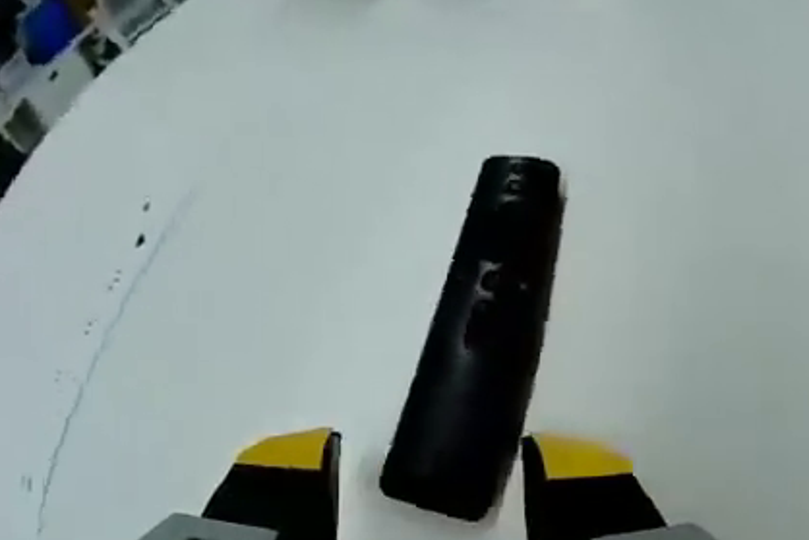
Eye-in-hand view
breadth of the black remote control: 41 millimeters
the white table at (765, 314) camera range: 132 millimeters
depth to the black remote control: 141 millimeters
